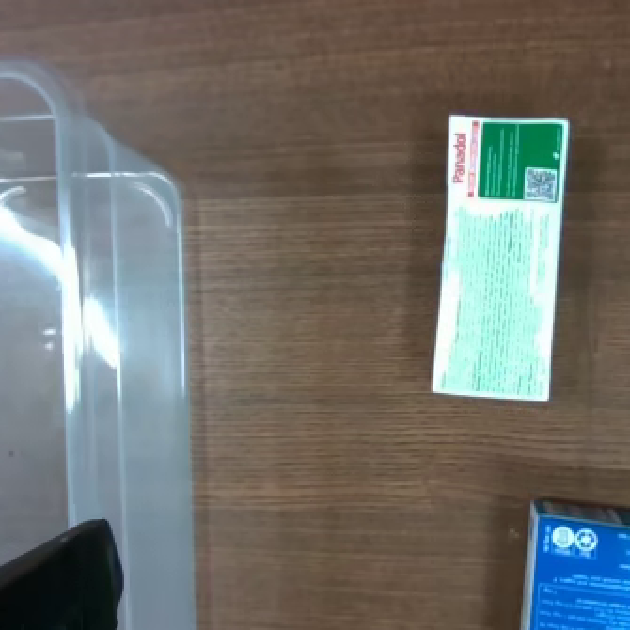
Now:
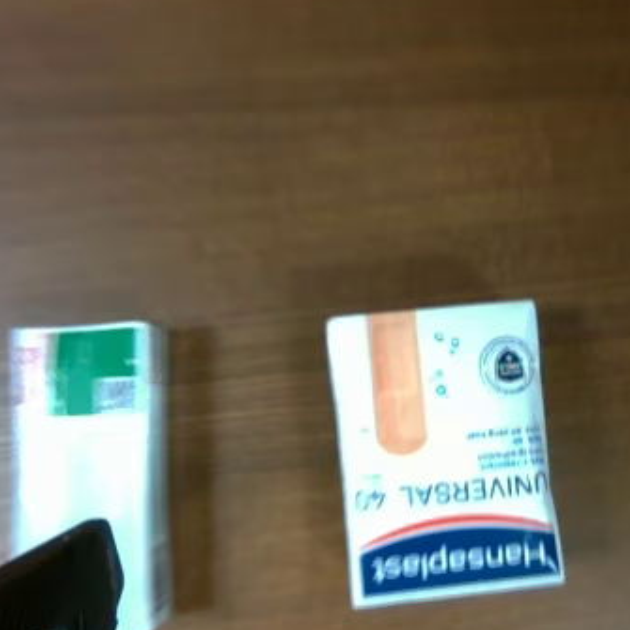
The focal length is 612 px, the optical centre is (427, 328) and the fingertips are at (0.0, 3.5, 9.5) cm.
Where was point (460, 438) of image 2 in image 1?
out of view
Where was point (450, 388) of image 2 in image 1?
out of view
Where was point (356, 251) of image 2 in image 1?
out of view
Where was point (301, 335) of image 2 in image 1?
out of view
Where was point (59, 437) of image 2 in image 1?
[486, 217]
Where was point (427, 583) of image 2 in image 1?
out of view
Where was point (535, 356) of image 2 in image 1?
out of view
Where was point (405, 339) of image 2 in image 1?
out of view
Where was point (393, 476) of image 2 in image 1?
out of view
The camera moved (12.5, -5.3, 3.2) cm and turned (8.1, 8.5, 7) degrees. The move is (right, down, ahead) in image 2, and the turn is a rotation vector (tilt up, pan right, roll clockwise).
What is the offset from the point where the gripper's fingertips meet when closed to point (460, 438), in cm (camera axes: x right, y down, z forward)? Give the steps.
Match in image 1: out of view, so can't triangulate
Depth ≈ 23.2 cm
Right of the camera = (x - centre x) * depth / focal length = (460 - 427) * 23.2 / 612 = 1.3 cm
Down from the camera = (y - centre y) * depth / focal length = (438 - 328) * 23.2 / 612 = 4.2 cm
Offset = (right, down, depth) - fingertips = (1.3, 4.2, 23.2) - (0.0, 3.5, 9.5) = (1.3, 0.7, 13.7) cm
Would the fingertips close on that exact spot? no
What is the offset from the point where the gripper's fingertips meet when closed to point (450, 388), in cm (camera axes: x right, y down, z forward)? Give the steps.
Match in image 1: out of view, so can't triangulate
Depth ≈ 23.5 cm
Right of the camera = (x - centre x) * depth / focal length = (450 - 427) * 23.5 / 612 = 0.9 cm
Down from the camera = (y - centre y) * depth / focal length = (388 - 328) * 23.5 / 612 = 2.3 cm
Offset = (right, down, depth) - fingertips = (0.9, 2.3, 23.5) - (0.0, 3.5, 9.5) = (0.9, -1.2, 14.0) cm
Would the fingertips close on that exact spot? no
